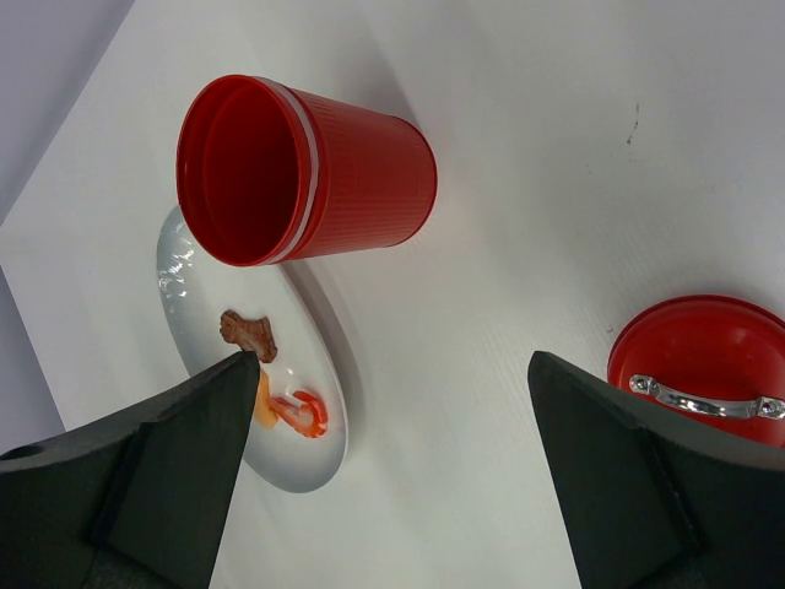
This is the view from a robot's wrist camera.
> how far ahead of the gripper tips is the lid at (x=704, y=355) along its axis
Give it in cm.
6.9 centimetres
> how far the white oval plate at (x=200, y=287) from gripper fingers
Give it in cm.
43.3 centimetres
> left or right for the lid at (x=704, y=355)
right
